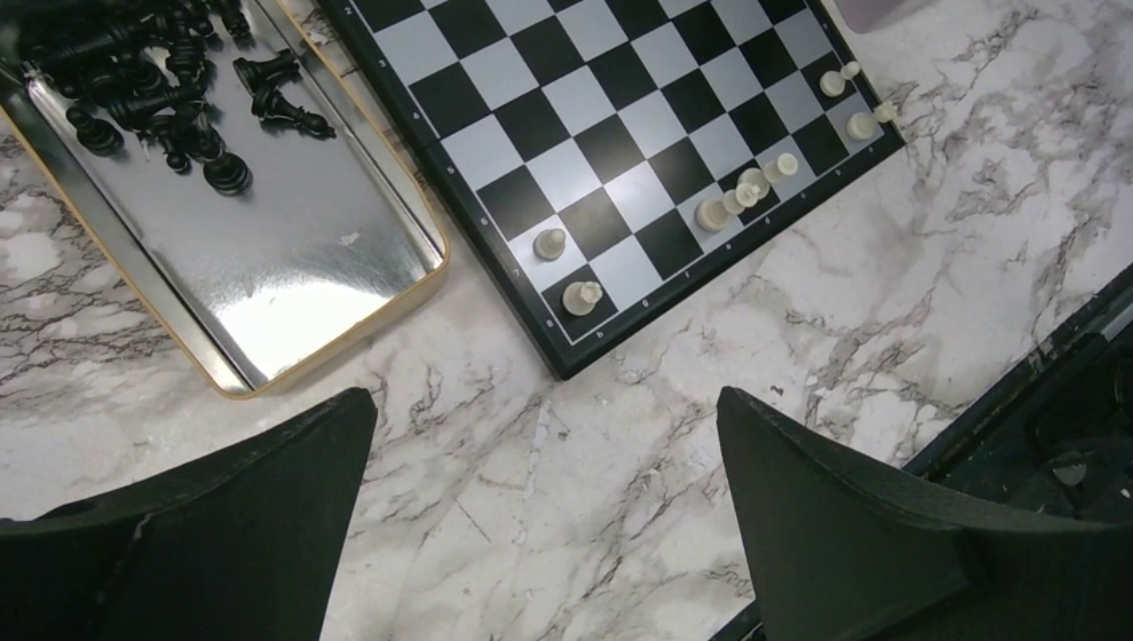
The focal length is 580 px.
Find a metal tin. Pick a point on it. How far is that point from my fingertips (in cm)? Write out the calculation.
Where the fingertips would meet: pixel (543, 400), depth ~ 14.9 cm
Metal tin: pixel (273, 270), depth ~ 28.7 cm
Ahead = object depth - fingertip depth = 28.7 - 14.9 = 13.8 cm
Right of the fingertips ~ -14.2 cm
Down from the fingertips ~ -4.7 cm
Distance = sqrt(ahead**2 + right**2 + down**2) = sqrt(13.8**2 + (-14.2)**2 + (-4.7)**2) = 20.4 cm
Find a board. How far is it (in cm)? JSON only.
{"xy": [588, 112], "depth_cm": 32.3}
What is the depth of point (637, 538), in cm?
32.4
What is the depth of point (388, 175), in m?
0.306
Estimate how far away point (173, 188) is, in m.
0.279
